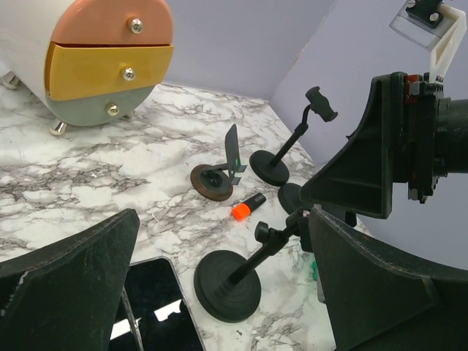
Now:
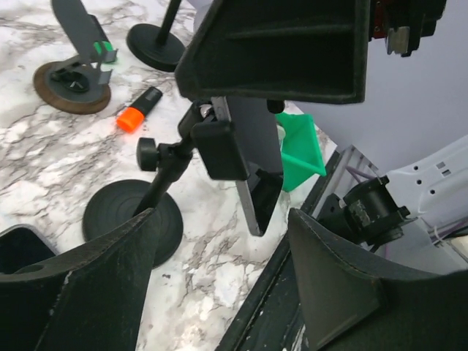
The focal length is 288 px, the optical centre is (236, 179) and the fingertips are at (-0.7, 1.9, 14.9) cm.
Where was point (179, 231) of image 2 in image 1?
[256, 302]
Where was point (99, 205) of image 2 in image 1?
[210, 263]
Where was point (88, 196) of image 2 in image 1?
[203, 254]
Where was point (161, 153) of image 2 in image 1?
[270, 234]
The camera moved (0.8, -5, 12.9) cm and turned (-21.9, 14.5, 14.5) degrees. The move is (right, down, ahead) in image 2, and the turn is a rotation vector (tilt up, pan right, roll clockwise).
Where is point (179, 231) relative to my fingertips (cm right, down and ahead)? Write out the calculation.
Same point in image 1: (256, 302)
Lens distortion: small
With the camera's turn undone = (256, 302) rotated by (21.9, -14.5, -14.5) degrees = (198, 187)
Parallax in y = 187 - 231 = -44 px
Pixels from centre = 187 - 179 = 8 px
Depth = (focal length × move down - pixels from centre × move ahead) / parallax = (288 × (-5) - 8 × 12.9) / (-44) = (-1440 - 103.2) / (-44) = -1543.2 / (-44) = 35.1 cm
Right of the camera = (x - centre x) × depth / focal length = (179 - 236) × 35.1 / 288 = -6.9 cm
Down from the camera = (y - centre y) × depth / focal length = (231 - 179) × 35.1 / 288 = 6.3 cm
Offset = (right, down, depth) - fingertips = (-6.9, 6.3, 35.1) - (-0.7, 1.9, 14.9) = (-6.2, 4.4, 20.2) cm
Between the fingers? no
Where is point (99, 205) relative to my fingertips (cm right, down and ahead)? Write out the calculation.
Same point in image 1: (210, 263)
Lens distortion: small
With the camera's turn undone = (210, 263) rotated by (21.9, -14.5, -14.5) degrees = (144, 166)
Parallax in x = 144 - 99 = 45 px
Pixels from centre = 144 - 236 = -92 px
Depth = (focal length × move right - pixels from centre × move ahead) / parallax = (288 × 0.8 - (-92) × 12.9) / 45 = (230.4 - (-1186.8)) / 45 = 1417.2 / 45 = 31.5 cm
Right of the camera ≈ -15.1 cm
Down from the camera ≈ 3.0 cm
Offset = (right, down, depth) - fingertips = (-15.1, 3.0, 31.5) - (-0.7, 1.9, 14.9) = (-14.4, 1.1, 16.6) cm
Between the fingers? no
